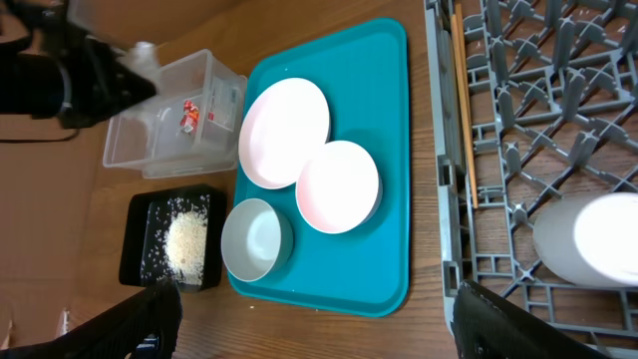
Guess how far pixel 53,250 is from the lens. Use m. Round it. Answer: 0.84 metres
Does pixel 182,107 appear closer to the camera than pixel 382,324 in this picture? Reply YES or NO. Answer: NO
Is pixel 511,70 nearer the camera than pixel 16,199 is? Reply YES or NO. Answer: YES
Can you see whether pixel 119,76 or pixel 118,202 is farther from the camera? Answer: pixel 118,202
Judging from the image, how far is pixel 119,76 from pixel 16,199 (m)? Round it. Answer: 0.69 metres
